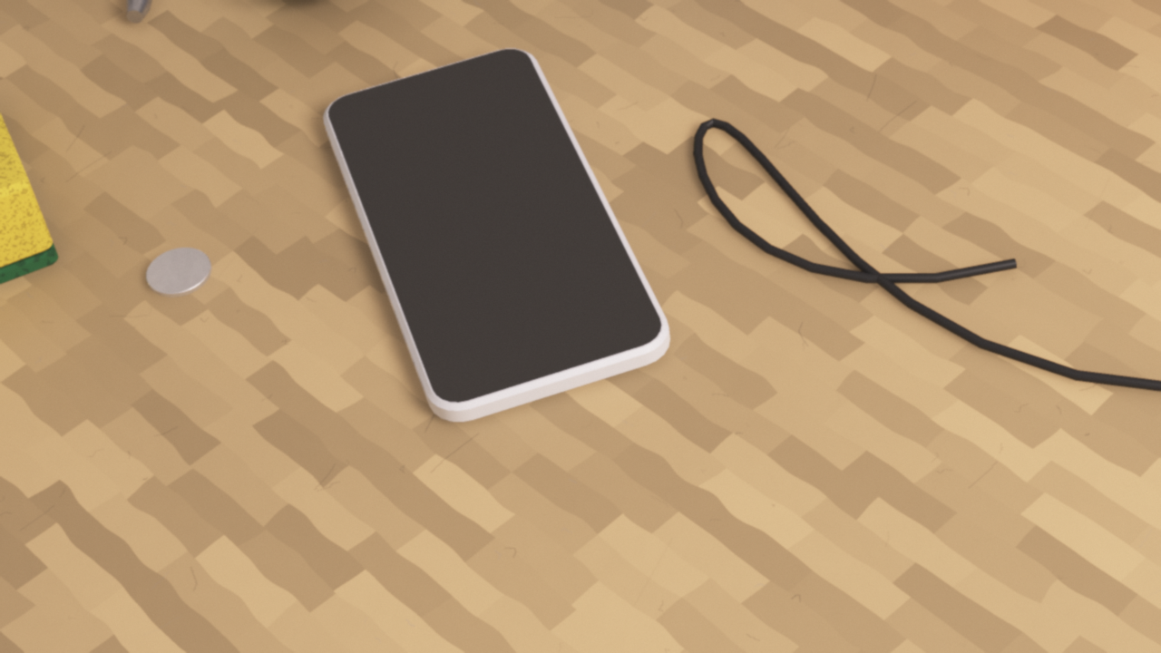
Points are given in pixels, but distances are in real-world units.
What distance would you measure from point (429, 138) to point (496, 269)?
0.231 feet

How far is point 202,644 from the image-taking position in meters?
0.630

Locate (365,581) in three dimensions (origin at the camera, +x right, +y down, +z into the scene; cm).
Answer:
(-6.1, 7.3, 63.9)

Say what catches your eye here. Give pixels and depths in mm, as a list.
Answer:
- coin (179,272): 735 mm

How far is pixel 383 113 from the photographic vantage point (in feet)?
2.525

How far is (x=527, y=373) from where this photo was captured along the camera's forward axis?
677 mm

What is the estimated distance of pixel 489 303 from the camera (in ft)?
2.296

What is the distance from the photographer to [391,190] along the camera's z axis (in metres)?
0.742

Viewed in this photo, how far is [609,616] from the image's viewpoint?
621 millimetres

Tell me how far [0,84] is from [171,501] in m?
0.224

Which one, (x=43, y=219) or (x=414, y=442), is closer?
(x=414, y=442)

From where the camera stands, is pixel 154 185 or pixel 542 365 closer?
pixel 542 365

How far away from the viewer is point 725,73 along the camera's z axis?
0.777 m

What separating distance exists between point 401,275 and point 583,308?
6.2 cm

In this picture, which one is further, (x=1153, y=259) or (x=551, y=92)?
(x=551, y=92)

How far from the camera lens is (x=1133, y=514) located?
0.625 meters

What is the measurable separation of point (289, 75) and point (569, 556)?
0.813 feet

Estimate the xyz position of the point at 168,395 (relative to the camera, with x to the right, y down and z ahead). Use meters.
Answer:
(-0.128, 0.022, 0.699)
